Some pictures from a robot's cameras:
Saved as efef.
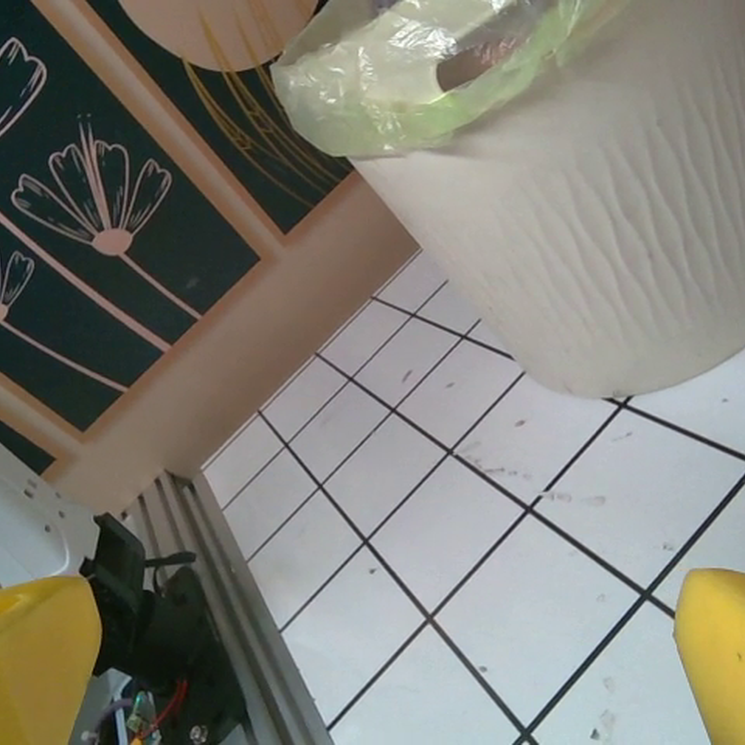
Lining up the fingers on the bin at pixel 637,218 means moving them 14.0 centimetres to the right and 0.3 centimetres up.
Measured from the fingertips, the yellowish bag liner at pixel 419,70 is 25.2 centimetres away.
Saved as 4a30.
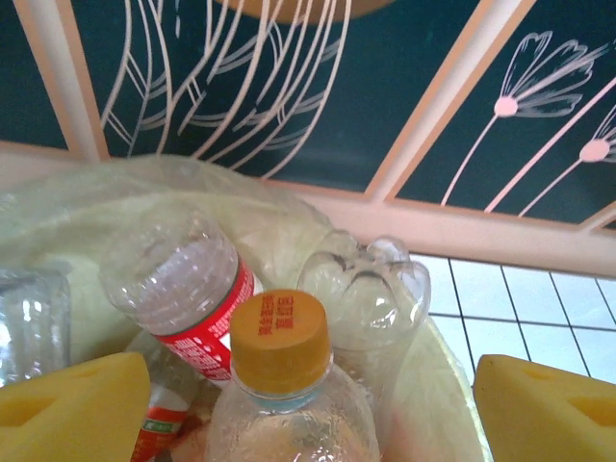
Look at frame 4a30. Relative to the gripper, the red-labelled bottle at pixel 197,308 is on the left.
